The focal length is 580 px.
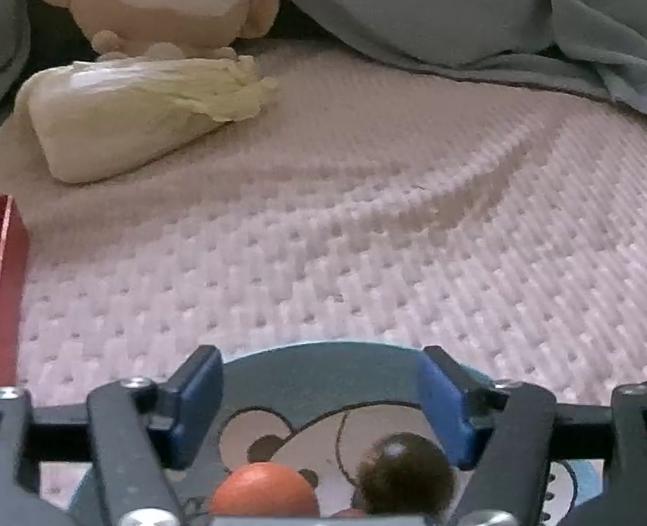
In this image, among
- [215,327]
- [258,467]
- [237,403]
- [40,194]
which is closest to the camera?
[258,467]

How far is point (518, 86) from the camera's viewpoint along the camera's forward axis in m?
0.488

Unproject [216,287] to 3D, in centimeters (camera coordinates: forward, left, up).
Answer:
(30.9, 5.7, -1.4)

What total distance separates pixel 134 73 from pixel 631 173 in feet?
1.214

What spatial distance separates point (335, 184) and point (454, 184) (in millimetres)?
78

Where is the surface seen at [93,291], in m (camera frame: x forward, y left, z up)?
(0.304, 0.127, -0.017)

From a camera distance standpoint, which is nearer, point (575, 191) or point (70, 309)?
point (70, 309)

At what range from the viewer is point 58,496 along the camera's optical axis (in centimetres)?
21.1

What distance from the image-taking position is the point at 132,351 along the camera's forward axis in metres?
0.273

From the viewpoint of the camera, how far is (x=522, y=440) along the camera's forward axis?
0.086 metres

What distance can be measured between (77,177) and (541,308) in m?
0.310

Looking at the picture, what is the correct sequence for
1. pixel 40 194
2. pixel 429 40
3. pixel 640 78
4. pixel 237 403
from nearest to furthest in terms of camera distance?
pixel 237 403 → pixel 40 194 → pixel 640 78 → pixel 429 40

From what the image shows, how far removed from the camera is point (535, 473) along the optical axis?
74mm

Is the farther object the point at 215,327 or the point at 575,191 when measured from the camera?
the point at 575,191

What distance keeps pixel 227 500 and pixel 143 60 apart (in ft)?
1.058

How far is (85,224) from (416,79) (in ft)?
1.044

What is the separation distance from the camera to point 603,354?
0.266 m

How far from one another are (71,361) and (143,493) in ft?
0.736

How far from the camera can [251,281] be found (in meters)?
0.311

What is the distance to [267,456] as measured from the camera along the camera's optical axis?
23.2 centimetres

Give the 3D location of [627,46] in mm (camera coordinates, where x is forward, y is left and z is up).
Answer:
(457, -283, 196)

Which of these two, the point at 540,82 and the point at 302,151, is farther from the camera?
the point at 540,82

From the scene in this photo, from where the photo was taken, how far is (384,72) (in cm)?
51.5
